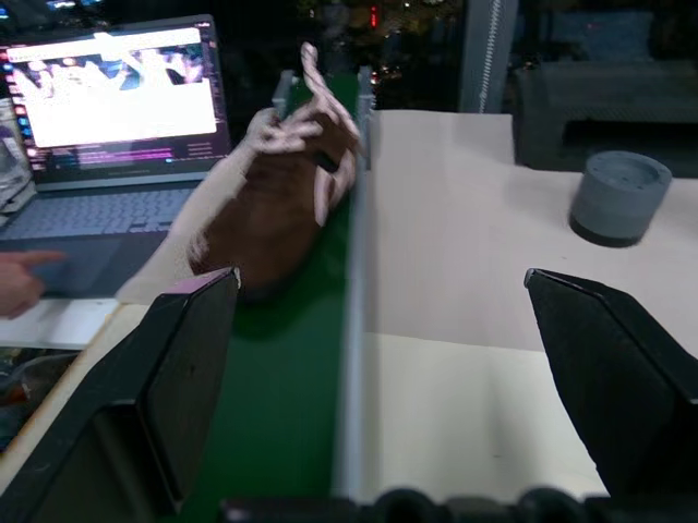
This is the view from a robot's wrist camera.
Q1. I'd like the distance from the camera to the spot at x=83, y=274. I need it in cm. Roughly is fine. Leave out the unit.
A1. 48

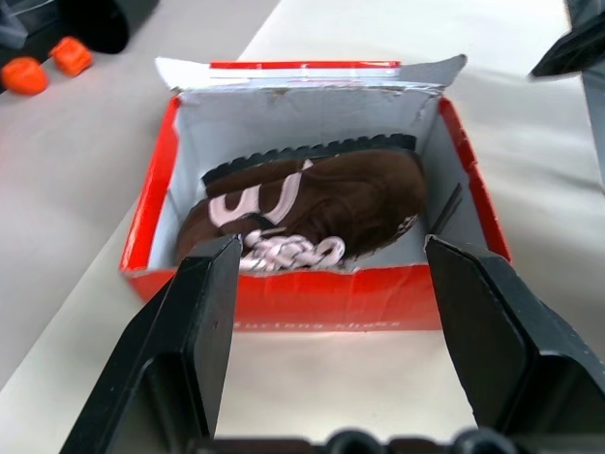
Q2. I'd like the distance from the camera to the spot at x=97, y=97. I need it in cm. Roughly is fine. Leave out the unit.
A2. 38

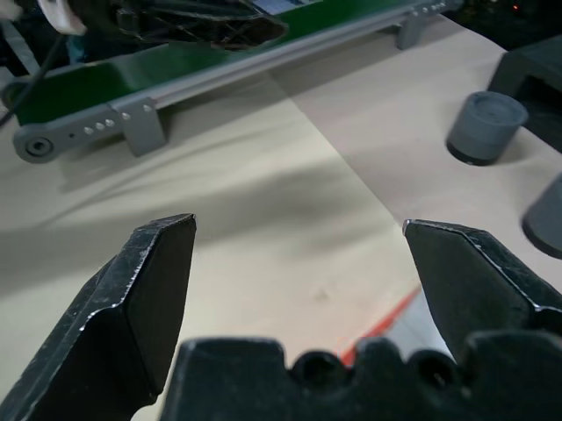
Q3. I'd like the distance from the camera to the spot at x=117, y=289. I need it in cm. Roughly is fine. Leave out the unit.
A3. 6

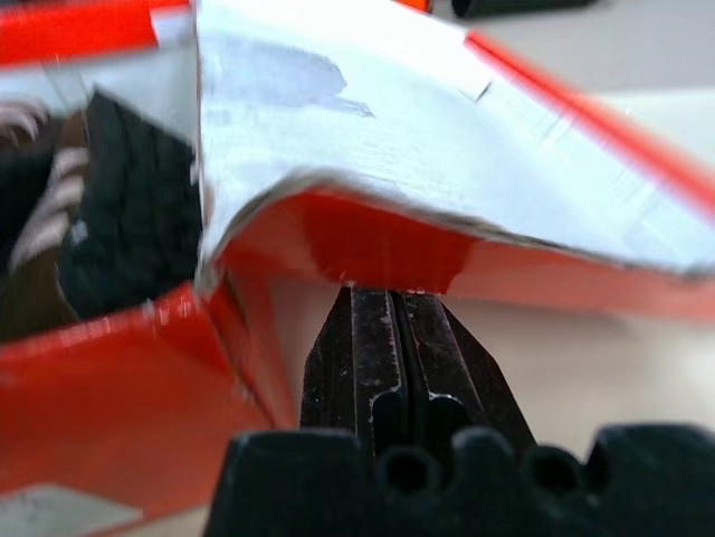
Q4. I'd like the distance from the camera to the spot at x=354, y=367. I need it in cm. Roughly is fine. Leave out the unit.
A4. 6

